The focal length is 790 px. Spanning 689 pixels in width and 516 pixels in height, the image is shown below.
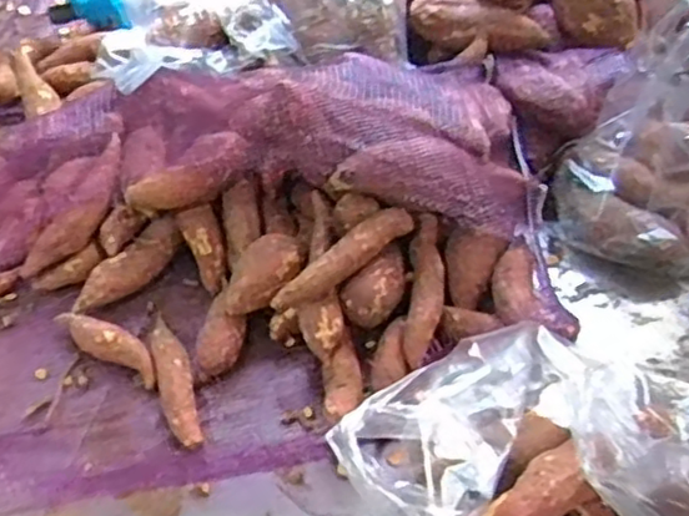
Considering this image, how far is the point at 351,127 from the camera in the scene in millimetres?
848

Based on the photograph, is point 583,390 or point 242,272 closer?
point 583,390

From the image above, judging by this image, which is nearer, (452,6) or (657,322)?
(657,322)

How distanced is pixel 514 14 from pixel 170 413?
0.644m

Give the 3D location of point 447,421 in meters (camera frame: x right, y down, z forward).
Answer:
(0.077, 0.123, 0.593)

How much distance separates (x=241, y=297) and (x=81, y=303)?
0.636 feet

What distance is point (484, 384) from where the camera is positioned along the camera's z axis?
610 millimetres

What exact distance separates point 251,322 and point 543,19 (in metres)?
0.547

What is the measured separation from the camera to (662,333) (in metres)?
0.847

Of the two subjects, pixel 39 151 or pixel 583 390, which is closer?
pixel 583 390

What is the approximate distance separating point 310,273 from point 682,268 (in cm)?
40.4

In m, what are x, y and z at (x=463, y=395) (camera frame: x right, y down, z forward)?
(0.092, 0.106, 0.611)

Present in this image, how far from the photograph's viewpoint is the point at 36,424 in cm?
83.6

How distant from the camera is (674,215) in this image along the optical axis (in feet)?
2.750

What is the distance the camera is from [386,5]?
1.031m

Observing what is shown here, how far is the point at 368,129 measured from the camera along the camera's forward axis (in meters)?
0.849

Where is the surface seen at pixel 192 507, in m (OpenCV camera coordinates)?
(-0.148, 0.244, 0.773)

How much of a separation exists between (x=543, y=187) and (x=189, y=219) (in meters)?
0.417

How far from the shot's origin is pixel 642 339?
0.856 meters

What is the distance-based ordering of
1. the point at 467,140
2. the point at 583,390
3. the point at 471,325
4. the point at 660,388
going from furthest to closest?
the point at 467,140, the point at 471,325, the point at 660,388, the point at 583,390

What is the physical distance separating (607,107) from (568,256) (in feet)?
0.603

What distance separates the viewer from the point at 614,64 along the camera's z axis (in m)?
0.918

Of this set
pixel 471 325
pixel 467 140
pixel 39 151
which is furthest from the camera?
pixel 39 151
